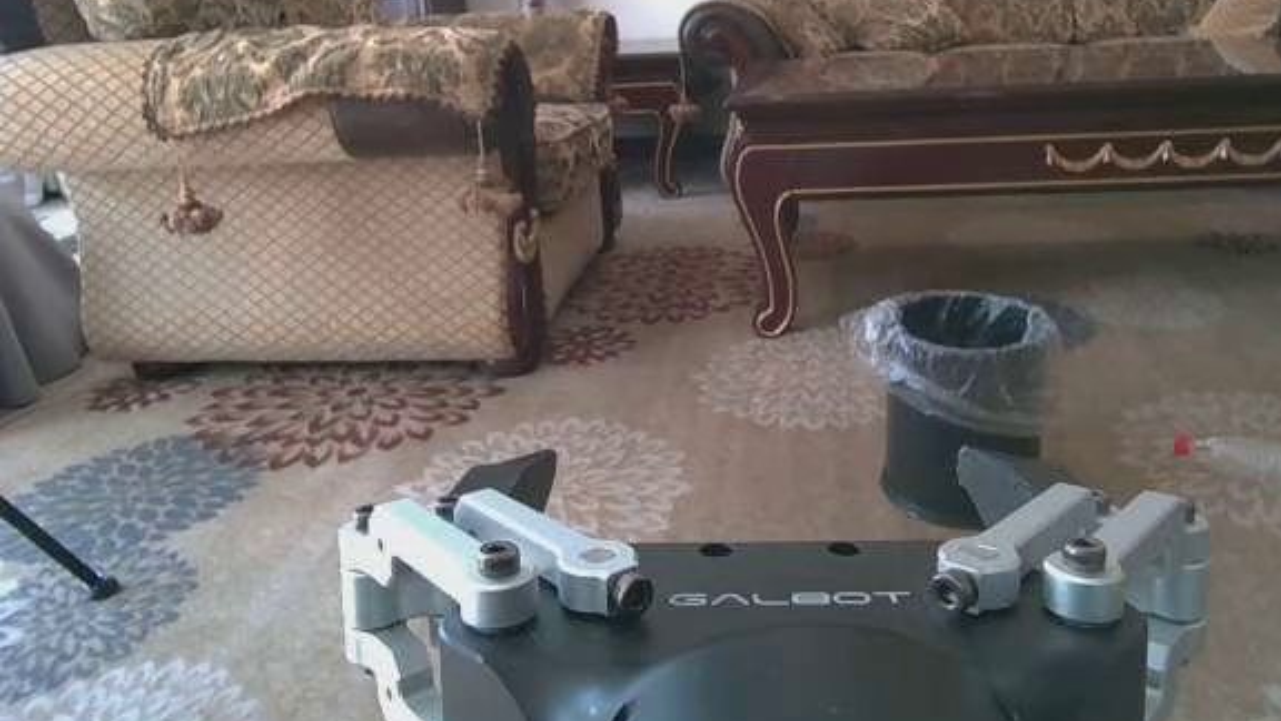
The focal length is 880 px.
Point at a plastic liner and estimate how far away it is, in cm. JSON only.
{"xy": [966, 352], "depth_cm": 111.4}
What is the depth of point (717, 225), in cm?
272.1
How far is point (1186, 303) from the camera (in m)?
1.913
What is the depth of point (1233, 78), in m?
1.608
